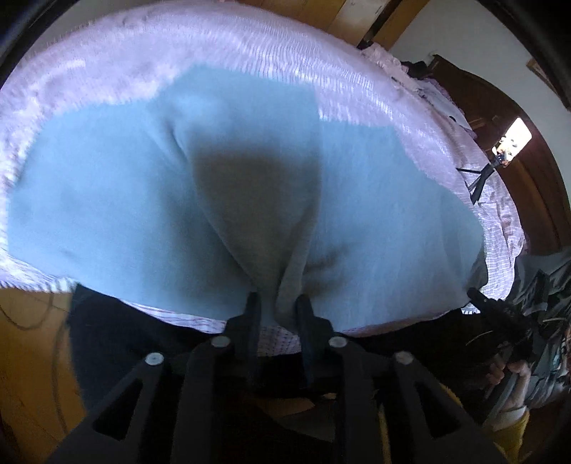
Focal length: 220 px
the spot at pixel (170, 221) camera distance: 12.7 cm
the pants located at (106, 199) observed depth: 11.2 cm
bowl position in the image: no bowl in view
